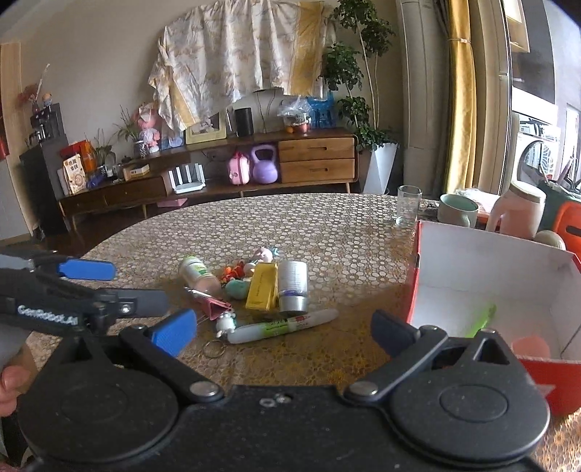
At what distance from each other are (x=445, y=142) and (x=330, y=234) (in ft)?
4.760

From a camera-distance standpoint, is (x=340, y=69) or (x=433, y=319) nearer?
(x=433, y=319)

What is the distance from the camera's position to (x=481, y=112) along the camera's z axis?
117.9 centimetres

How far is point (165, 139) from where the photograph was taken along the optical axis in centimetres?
183.1

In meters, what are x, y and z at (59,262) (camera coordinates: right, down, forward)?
(-0.191, 0.012, 0.168)

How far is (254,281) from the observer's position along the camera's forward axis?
1.183 feet

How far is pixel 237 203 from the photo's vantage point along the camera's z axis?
0.719 meters

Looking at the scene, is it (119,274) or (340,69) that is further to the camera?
(340,69)

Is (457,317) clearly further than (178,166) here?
No

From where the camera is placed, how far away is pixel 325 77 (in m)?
1.533

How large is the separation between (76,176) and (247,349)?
243.6cm

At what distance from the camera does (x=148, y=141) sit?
5.842ft

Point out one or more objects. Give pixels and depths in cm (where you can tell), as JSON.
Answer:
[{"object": "green pen", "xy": [483, 320], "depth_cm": 28.5}, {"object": "pink cup", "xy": [531, 347]}]

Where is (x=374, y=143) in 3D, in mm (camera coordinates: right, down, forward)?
(567, -674, 1594)

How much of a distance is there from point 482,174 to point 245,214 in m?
1.579

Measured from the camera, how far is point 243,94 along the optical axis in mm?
1653

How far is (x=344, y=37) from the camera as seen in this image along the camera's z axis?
54.92 inches

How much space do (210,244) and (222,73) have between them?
62.40 inches
